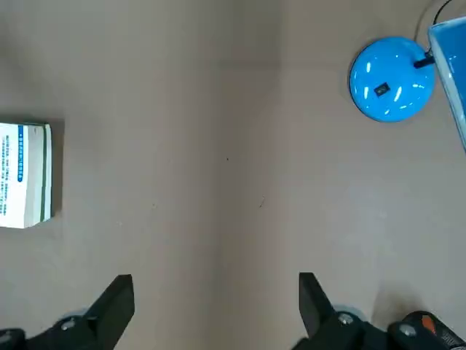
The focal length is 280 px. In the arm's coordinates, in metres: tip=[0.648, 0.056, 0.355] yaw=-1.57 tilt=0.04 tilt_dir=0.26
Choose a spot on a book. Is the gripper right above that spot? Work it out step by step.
Book: pixel (25, 142)
Where the gripper would land: (231, 191)
Gap right in the image ≈ -0.327 m
Gap up in the image ≈ 0.088 m
Image right, in the arm's axes = (cos(yaw), sin(yaw)) = (cos(-1.57), sin(-1.57)) = (0.001, -1.000)
Image up, in the arm's axes = (-sin(yaw), cos(yaw)) = (1.000, 0.001)
Move = gap right × image right + gap up × image up = -0.327 × (0.001, -1.000) + 0.088 × (1.000, 0.001) = (0.088, 0.327) m
Target = tip + move = (0.648, 0.056) + (0.088, 0.327) = (0.736, 0.383) m
Length of the move = √(0.088² + 0.327²) = 0.339 m
Lined up (within 0.02 m)? 0.339 ≥ 0.02, so no
